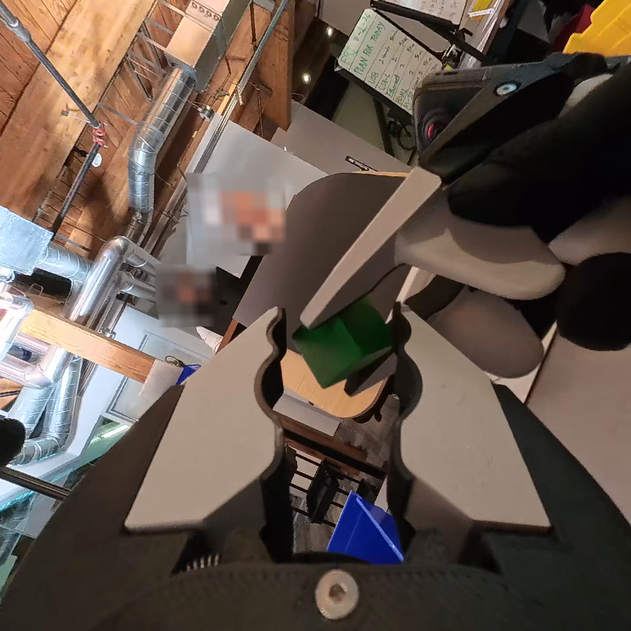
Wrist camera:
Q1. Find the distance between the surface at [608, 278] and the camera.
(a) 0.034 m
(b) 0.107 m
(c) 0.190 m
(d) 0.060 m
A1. (b) 0.107 m

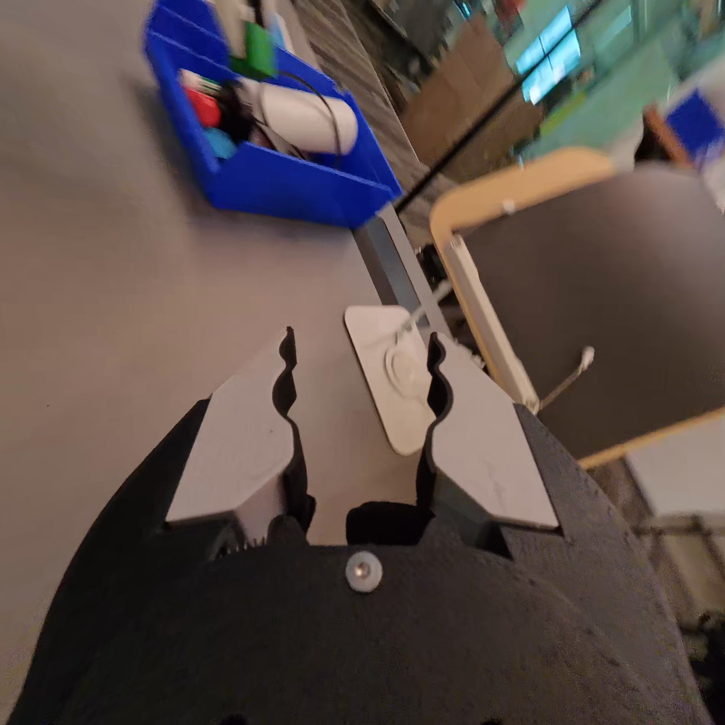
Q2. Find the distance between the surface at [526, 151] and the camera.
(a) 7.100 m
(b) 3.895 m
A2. (b) 3.895 m

